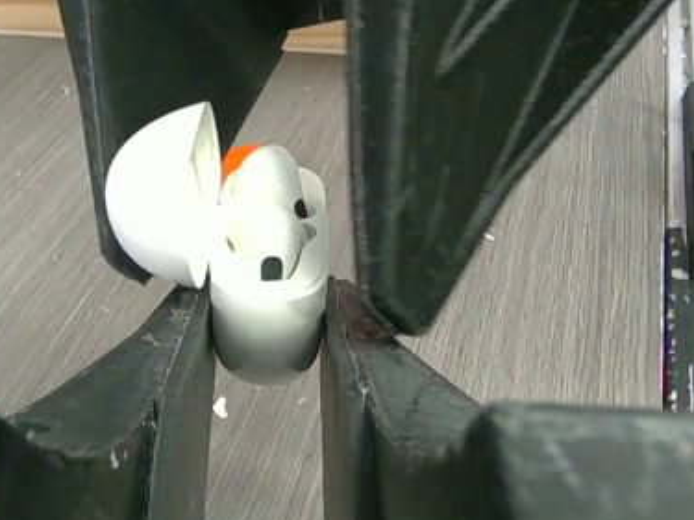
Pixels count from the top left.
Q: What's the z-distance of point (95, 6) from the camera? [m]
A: 0.136 metres
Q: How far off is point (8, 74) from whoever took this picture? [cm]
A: 48.5 centimetres
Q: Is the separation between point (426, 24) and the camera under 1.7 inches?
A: no
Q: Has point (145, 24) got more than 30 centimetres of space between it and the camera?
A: no
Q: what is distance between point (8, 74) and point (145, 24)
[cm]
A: 40.2 centimetres
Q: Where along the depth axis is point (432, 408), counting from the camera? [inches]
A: 3.3 inches
